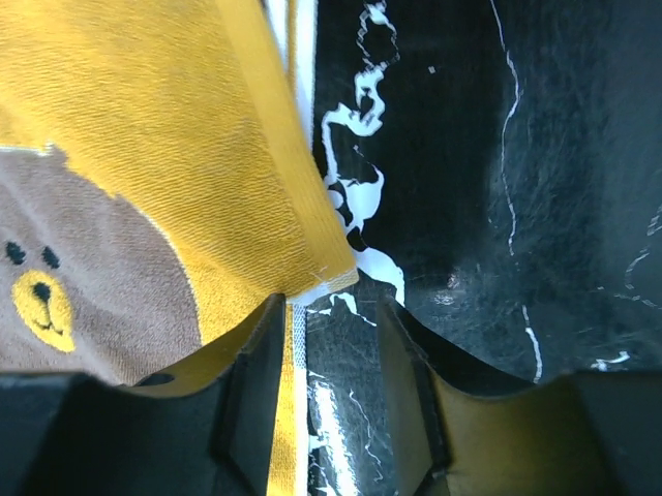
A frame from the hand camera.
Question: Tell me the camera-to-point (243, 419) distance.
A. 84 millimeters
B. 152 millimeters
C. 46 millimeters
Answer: A. 84 millimeters

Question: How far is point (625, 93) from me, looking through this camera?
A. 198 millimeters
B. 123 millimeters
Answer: B. 123 millimeters

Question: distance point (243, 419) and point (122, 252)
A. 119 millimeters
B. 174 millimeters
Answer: A. 119 millimeters

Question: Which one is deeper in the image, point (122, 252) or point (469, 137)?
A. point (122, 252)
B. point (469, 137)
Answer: A. point (122, 252)

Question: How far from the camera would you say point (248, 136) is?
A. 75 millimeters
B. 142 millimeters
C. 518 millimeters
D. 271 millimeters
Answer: B. 142 millimeters

